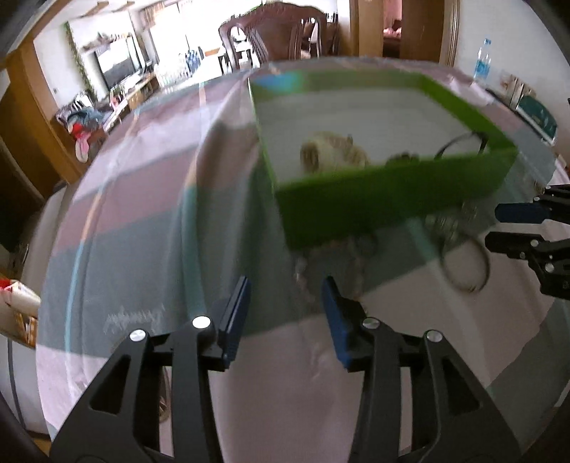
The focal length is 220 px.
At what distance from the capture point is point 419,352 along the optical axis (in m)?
0.06

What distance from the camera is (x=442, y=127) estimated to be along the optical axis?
0.25m

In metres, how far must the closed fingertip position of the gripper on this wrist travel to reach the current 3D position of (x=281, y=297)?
0.03

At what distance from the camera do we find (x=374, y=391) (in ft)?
0.14

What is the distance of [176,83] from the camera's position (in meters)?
3.25

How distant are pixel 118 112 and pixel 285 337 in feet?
11.63

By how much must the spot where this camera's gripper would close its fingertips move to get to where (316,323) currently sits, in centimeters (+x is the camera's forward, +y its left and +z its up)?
(0.9, -2.1, -3.2)

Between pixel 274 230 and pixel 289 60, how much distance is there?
891 mm

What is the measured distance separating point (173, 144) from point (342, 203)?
0.29 metres

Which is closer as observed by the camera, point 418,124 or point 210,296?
point 210,296

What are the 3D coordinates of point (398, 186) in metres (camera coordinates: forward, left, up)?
(0.132, -0.076, 0.027)

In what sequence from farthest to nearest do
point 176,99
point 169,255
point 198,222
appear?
point 176,99 → point 198,222 → point 169,255

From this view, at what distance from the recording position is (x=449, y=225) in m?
0.14

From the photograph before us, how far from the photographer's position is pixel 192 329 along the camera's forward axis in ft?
0.23

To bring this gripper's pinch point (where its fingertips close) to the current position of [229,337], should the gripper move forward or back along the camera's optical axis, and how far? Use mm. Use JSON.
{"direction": "back", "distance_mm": 58}

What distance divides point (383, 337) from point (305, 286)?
0.09 m

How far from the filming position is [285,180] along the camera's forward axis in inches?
8.48

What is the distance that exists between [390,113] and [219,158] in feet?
0.86

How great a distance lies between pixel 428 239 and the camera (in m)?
0.16

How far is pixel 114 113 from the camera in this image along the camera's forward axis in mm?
2017

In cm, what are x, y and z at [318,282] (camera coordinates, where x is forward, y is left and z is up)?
(15.7, -2.4, -4.1)

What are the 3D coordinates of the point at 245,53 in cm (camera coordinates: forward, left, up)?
(260.6, 62.9, 270.9)

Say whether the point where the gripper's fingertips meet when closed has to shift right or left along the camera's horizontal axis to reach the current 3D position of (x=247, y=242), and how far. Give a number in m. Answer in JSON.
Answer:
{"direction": "left", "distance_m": 0.030}

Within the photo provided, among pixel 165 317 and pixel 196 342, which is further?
pixel 165 317

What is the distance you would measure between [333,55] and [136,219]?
2.69 metres

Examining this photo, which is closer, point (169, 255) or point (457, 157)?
point (457, 157)

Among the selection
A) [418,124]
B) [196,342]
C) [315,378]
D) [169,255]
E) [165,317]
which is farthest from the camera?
[418,124]
